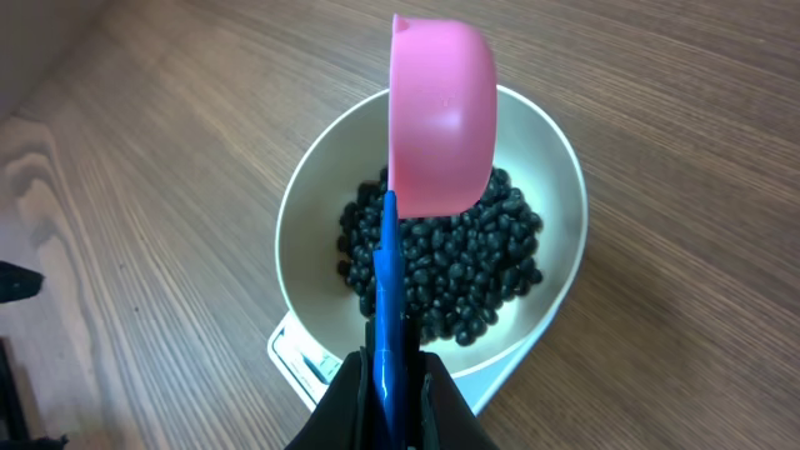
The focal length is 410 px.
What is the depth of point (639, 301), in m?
0.248
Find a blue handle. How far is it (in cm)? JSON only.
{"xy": [388, 256], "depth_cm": 9.5}
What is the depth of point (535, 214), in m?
0.244
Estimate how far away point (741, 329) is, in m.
0.226
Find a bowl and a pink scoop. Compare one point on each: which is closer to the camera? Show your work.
Bowl: pixel (343, 161), depth ≈ 26.7 cm
Pink scoop: pixel (443, 79), depth ≈ 13.3 cm
Depths: 13.3 < 26.7
Answer: pink scoop
